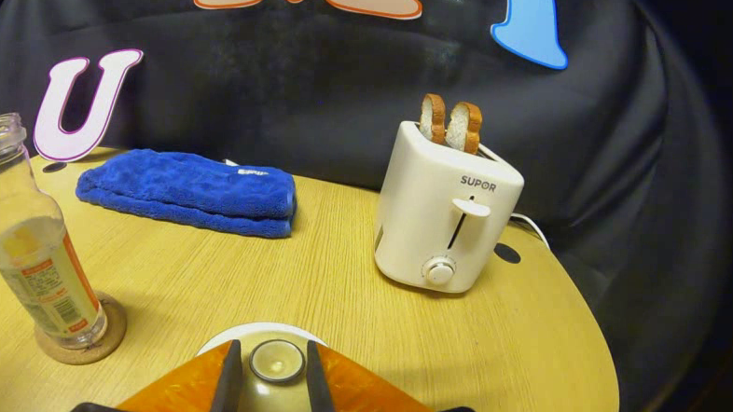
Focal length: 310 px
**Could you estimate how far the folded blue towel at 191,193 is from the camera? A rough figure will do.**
34cm or so.

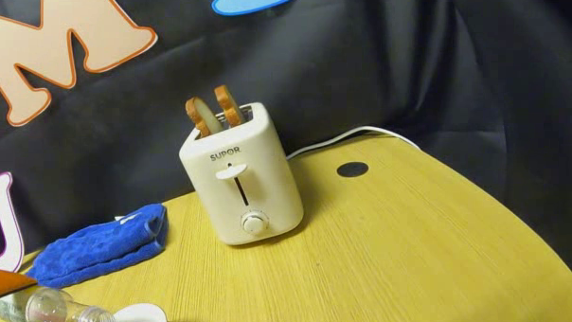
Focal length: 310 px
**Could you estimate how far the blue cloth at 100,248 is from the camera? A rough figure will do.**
45cm or so.

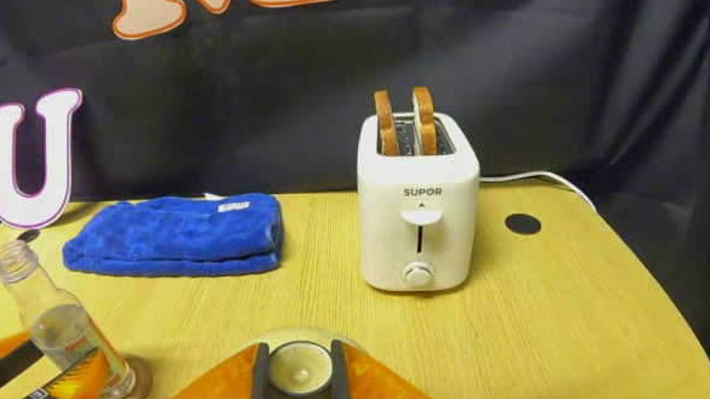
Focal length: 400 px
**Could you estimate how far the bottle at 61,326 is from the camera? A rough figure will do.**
22cm or so.

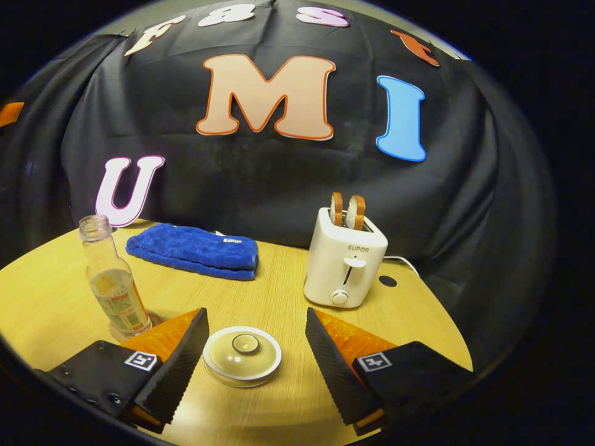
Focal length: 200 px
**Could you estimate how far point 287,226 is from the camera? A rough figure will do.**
61cm or so.

